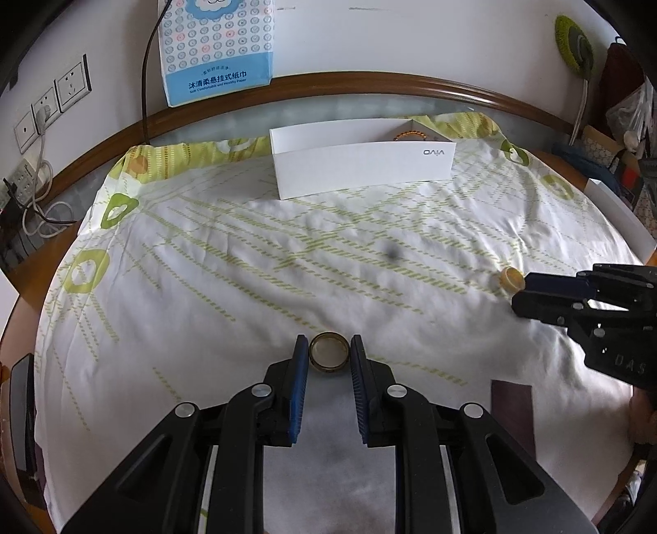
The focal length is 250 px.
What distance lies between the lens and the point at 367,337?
0.437ft

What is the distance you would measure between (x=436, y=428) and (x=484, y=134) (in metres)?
0.498

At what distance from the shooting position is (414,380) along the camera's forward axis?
0.115 metres

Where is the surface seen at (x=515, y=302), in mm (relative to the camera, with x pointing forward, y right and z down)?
(131, 120, 15)

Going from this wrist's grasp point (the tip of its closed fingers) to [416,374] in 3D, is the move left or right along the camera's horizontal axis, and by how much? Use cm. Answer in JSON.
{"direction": "right", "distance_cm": 4.5}

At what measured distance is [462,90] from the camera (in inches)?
12.79

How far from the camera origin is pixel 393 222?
0.193 m

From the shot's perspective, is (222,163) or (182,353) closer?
(182,353)

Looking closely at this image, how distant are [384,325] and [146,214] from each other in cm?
27.6

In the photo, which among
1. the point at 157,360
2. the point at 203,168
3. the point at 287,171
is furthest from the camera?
the point at 203,168

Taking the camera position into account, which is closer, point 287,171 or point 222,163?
point 287,171

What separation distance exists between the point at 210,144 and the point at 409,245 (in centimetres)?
33.6

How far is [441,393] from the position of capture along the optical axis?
10.8 centimetres

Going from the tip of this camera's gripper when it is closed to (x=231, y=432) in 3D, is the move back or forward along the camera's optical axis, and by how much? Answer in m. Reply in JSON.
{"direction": "back", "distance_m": 0.073}

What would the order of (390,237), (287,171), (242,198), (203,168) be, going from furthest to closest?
(203,168) > (242,198) > (287,171) > (390,237)

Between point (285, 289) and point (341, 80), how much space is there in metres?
0.343

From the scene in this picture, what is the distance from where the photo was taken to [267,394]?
76mm

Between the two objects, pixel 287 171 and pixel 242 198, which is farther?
pixel 242 198

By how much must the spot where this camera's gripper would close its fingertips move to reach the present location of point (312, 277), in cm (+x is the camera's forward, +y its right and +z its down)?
(3.2, -1.1, -3.6)

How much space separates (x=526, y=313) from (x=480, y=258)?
0.185 ft

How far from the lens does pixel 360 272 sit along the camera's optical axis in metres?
0.163

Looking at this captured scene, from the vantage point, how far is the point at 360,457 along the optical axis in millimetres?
93

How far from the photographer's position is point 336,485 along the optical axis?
84mm

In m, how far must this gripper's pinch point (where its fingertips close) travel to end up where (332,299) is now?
0.031

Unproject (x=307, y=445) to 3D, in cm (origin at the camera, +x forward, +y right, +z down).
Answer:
(9.8, -1.0, 7.6)

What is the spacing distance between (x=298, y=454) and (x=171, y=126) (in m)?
0.428

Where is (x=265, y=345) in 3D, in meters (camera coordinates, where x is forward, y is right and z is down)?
(0.133, -0.035, 0.036)
